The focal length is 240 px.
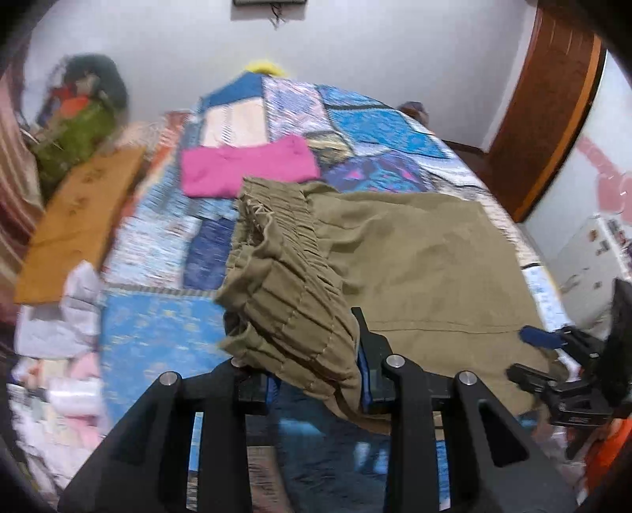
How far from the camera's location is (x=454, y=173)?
1.510ft

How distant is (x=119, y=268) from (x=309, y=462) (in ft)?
1.029

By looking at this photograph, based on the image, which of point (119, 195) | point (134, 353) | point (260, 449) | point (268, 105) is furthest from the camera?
point (268, 105)

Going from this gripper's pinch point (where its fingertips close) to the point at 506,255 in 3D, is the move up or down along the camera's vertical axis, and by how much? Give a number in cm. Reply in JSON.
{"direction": "up", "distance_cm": 3.3}

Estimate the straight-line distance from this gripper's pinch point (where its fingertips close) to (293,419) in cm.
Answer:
8.2

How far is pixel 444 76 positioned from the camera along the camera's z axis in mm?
1286

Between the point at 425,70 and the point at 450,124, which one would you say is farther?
the point at 450,124

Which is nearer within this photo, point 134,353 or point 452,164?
point 134,353

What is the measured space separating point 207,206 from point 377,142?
0.364 metres

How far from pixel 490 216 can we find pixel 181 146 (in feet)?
2.340

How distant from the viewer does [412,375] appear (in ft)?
0.224

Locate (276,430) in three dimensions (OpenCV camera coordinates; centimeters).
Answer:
(-2.9, 12.4, 13.6)

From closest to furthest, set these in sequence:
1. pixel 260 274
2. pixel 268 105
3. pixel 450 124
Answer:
pixel 260 274, pixel 268 105, pixel 450 124

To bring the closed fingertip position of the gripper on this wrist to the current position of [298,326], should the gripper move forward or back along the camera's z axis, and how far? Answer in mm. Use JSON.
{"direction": "back", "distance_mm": 55}

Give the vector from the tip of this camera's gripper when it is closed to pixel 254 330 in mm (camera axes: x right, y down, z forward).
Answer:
(-20, -11, -58)

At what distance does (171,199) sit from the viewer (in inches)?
14.32

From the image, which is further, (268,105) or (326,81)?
(326,81)

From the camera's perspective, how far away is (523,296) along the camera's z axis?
22.0 centimetres

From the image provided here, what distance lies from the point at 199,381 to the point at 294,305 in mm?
43

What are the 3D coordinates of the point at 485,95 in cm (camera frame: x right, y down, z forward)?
(149.8, -141.5, 140.8)

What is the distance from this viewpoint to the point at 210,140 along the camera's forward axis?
495 mm

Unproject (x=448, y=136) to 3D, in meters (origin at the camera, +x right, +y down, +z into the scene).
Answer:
(1.198, -1.070, 1.784)

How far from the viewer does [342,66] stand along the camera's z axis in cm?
119.2

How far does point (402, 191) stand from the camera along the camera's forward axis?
337mm

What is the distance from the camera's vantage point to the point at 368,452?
11.5cm

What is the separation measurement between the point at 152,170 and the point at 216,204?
0.440 meters

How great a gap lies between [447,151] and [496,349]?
539mm
